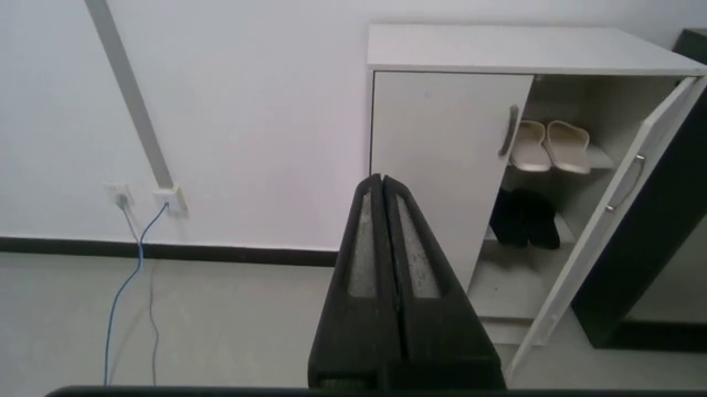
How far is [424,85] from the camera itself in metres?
0.626

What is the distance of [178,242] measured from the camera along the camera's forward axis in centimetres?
135.3

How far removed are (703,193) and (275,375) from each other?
1.165 meters

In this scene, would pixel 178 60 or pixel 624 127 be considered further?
pixel 178 60

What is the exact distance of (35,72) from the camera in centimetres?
96.1

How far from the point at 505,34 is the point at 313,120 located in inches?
20.58

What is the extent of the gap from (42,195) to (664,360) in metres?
2.122

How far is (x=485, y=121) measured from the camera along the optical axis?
0.669m

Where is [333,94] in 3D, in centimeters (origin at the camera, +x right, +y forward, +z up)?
(-4.9, 97.4, 29.6)

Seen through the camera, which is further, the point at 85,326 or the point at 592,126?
the point at 85,326

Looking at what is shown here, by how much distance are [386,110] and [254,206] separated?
71.8 cm

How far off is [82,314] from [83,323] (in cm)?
3.9

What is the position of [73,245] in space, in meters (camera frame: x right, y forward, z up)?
(-1.060, 1.367, -0.159)

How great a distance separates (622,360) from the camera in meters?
1.124

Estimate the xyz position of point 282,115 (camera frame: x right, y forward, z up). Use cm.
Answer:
(-19.4, 101.6, 24.9)

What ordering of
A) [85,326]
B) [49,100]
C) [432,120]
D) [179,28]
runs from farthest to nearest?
[85,326], [49,100], [179,28], [432,120]

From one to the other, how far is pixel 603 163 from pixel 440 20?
0.501 metres

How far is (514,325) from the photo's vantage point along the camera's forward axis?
1.163 m

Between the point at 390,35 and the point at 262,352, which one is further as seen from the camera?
the point at 262,352

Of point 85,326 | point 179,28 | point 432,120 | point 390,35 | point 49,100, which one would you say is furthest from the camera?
point 85,326

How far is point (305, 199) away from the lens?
1.203 meters

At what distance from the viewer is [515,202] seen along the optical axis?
1.026m

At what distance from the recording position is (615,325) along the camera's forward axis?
3.415ft
